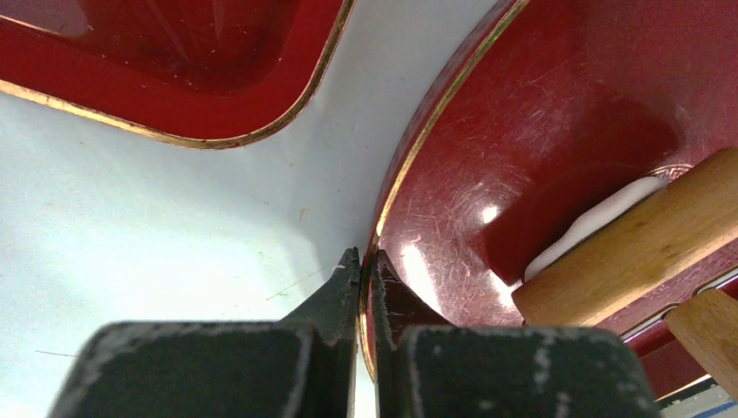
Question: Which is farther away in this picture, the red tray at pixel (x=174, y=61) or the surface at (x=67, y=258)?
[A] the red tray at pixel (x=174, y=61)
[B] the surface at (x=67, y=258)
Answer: B

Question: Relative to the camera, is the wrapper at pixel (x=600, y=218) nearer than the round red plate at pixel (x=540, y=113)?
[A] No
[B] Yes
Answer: A

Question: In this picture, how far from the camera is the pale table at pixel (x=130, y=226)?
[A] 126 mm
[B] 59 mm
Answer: A

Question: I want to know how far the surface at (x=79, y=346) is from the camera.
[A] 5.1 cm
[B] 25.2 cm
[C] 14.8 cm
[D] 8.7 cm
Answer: C

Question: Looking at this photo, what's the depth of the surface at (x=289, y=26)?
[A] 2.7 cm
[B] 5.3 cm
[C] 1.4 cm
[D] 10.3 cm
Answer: D

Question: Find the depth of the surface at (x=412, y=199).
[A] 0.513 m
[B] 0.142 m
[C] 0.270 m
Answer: B

